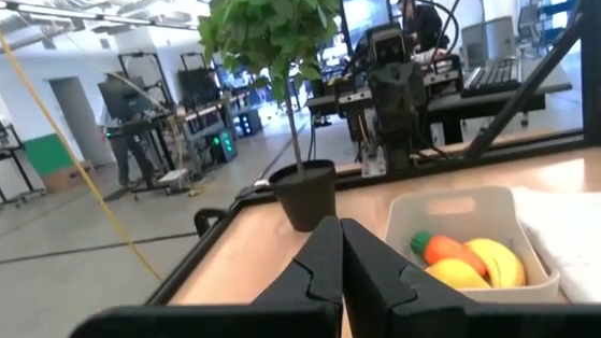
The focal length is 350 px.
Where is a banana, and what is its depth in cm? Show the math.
Pixel: (499, 261)
Endpoints: (487, 268), (513, 252)
Size in the image = sqrt((513 - 487)^2 + (268 - 252)^2) = 31 px
Physical size ≈ 3.3 cm
Distance from the camera = focal length * physical size / size in the image = 350 * 3.3 / 31 = 37.3 cm
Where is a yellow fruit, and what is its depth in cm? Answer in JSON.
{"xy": [454, 271], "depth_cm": 34.3}
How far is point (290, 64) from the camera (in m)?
0.518
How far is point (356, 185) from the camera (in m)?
0.730
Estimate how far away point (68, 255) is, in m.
3.151
